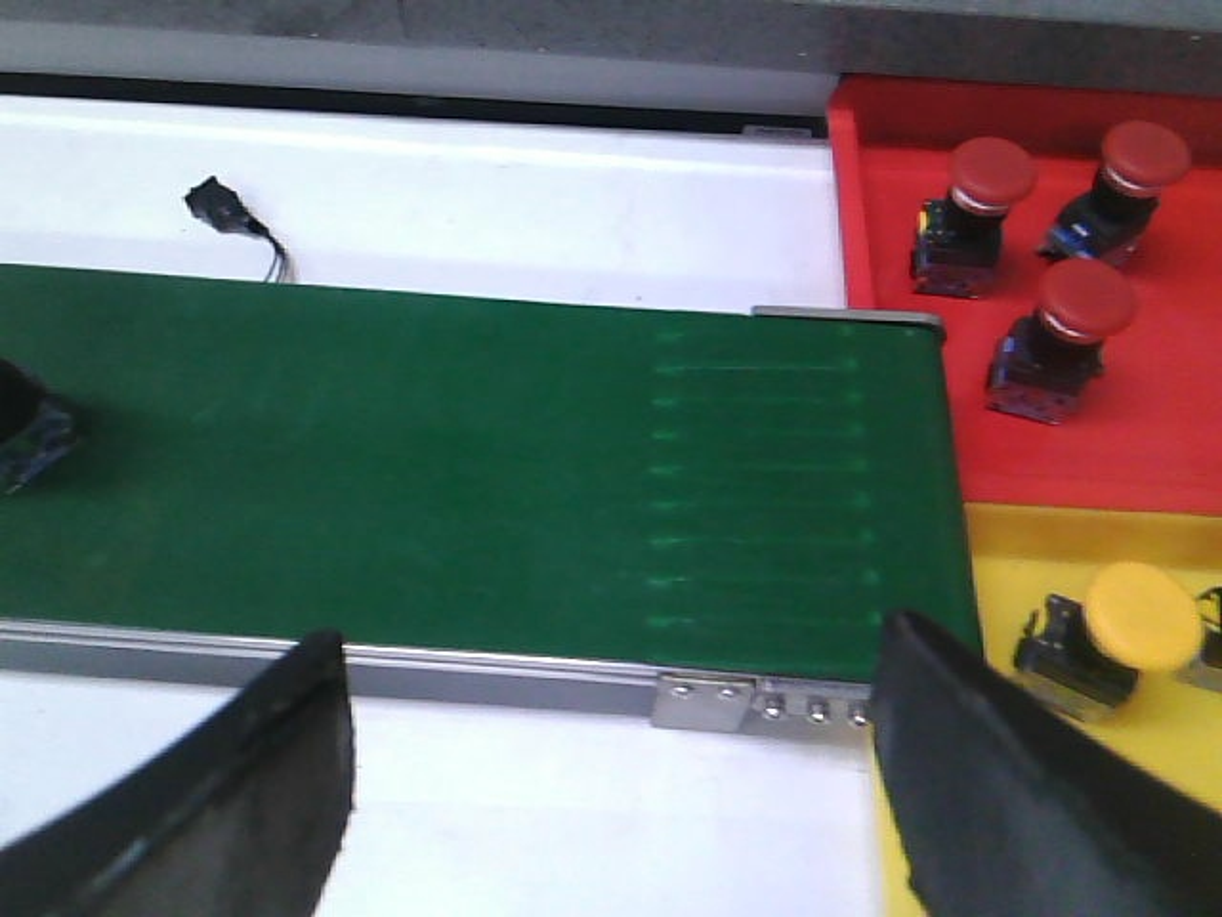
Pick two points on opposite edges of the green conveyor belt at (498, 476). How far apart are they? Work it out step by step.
True span ≈ 32.8 cm
Endpoints: (79, 450), (959, 506)
Span in the image = sqrt((959 - 79)^2 + (506 - 450)^2) = 882 px
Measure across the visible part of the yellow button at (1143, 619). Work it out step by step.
True span ≈ 3.6 cm
Endpoints: (1143, 564), (1143, 669)
Span in the image = 669 - 564 = 105 px
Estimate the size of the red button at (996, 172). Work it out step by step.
True span ≈ 3.6 cm
Endpoints: (951, 172), (1035, 172)
Span in the image = 1035 - 951 = 84 px
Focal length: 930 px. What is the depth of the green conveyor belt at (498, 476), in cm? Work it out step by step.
Distance from the camera = focal length * true span / span in the image = 930 * 32.8 / 882 = 34.6 cm
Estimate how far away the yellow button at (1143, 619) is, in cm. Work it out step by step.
Distance from the camera = focal length * true span / span in the image = 930 * 3.6 / 105 = 31.9 cm
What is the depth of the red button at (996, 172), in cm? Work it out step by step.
Distance from the camera = focal length * true span / span in the image = 930 * 3.6 / 84 = 39.9 cm
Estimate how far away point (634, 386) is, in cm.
36.8
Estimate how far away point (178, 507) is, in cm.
34.4
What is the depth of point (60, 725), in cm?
36.7
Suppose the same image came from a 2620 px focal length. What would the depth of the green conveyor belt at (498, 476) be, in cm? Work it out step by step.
Distance from the camera = focal length * true span / span in the image = 2620 * 32.8 / 882 = 97.4 cm
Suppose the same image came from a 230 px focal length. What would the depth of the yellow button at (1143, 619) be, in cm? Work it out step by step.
Distance from the camera = focal length * true span / span in the image = 230 * 3.6 / 105 = 7.9 cm
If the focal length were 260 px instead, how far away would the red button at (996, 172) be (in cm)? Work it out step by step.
Distance from the camera = focal length * true span / span in the image = 260 * 3.6 / 84 = 11.1 cm
